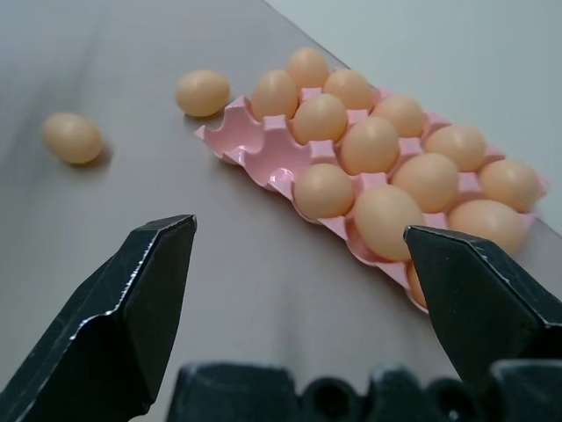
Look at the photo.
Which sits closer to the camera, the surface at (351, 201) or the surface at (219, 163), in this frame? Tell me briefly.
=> Pretty sure it's the surface at (351, 201).
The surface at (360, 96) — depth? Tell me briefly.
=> I'd say 279 millimeters.
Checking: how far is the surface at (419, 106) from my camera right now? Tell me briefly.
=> Depth: 262 millimeters.
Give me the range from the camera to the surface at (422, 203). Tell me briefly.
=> Looks like 226 millimeters.
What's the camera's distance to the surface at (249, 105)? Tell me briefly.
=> 293 millimeters.
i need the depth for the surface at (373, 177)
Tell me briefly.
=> Maybe 236 millimeters.
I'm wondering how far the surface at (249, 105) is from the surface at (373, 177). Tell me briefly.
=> About 124 millimeters.
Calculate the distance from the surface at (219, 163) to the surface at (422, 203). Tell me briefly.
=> ~160 millimeters
